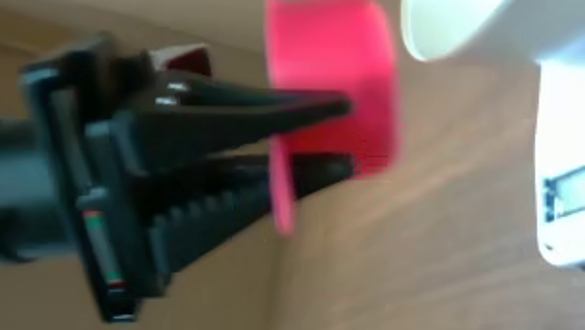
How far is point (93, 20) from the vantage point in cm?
106.8

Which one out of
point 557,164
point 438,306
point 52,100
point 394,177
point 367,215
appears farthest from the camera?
point 367,215

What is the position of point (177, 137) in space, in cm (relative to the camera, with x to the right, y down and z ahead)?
(-3.8, -0.9, 20.4)

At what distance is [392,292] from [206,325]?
0.49m

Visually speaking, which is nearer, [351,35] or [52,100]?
[52,100]

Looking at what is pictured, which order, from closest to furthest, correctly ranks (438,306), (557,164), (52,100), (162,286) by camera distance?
(52,100) → (162,286) → (557,164) → (438,306)

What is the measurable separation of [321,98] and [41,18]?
3.197 feet

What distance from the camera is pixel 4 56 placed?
40.20 inches

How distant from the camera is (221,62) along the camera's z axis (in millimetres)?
1086

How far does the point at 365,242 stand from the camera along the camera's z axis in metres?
0.65

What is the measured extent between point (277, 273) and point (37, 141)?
32.21 inches

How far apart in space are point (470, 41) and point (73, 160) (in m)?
0.17

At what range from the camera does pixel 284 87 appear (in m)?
0.25

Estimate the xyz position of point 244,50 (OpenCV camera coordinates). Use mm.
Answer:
(-87, -197, 1101)

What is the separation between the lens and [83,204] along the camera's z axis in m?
0.21

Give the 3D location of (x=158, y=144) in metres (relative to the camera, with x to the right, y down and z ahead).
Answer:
(-0.044, -0.007, 0.202)

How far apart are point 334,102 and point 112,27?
933 mm

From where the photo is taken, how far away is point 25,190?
0.704 ft

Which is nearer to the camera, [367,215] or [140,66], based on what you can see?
[140,66]

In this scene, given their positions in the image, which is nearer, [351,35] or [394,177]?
[351,35]

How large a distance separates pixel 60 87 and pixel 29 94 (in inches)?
0.40

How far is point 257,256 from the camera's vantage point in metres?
1.01

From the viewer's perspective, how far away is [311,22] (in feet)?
0.85
